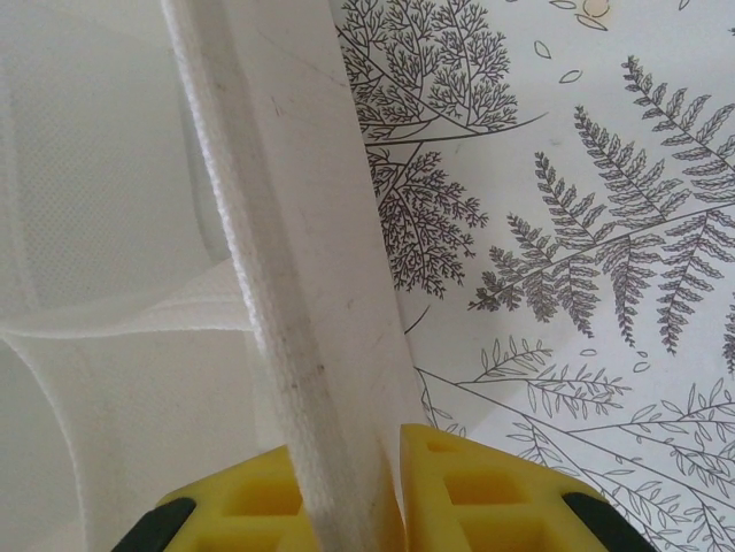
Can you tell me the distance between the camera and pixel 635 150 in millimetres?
138

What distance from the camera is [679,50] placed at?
0.133 metres

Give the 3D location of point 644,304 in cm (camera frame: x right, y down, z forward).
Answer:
(8.8, 0.9, 14.2)

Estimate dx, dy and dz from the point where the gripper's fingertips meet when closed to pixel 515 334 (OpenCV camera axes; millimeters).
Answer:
(47, -16, 57)

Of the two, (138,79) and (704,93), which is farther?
(138,79)

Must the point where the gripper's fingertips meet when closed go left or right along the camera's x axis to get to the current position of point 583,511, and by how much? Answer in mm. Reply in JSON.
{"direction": "right", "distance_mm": 27}

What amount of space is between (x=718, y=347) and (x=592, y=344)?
38mm

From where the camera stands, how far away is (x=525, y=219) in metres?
0.146

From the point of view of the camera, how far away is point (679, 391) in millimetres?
143

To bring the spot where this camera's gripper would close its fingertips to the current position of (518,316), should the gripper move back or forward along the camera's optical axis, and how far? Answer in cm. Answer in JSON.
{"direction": "forward", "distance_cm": 5.6}

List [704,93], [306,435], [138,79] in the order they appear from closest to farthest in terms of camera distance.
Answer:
[306,435] < [704,93] < [138,79]

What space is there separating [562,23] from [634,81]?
0.028m

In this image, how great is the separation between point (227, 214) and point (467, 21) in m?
0.124

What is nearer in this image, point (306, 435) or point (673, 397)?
point (306, 435)

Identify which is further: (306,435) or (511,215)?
(511,215)

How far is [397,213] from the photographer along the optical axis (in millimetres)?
152

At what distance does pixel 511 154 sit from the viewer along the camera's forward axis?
0.144 metres

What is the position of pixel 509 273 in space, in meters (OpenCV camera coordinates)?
(0.046, -0.001, 0.148)

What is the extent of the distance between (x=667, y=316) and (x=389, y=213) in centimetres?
9.5

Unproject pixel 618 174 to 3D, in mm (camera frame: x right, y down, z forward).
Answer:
(77, -32, 139)

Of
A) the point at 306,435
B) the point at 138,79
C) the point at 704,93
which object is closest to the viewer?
the point at 306,435

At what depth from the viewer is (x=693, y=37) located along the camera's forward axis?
5.18 inches

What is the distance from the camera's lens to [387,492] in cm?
7.9

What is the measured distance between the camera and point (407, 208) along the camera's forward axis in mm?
152

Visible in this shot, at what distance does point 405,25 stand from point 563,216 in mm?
80

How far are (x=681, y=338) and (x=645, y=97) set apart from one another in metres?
0.076

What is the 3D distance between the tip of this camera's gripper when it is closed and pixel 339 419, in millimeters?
32
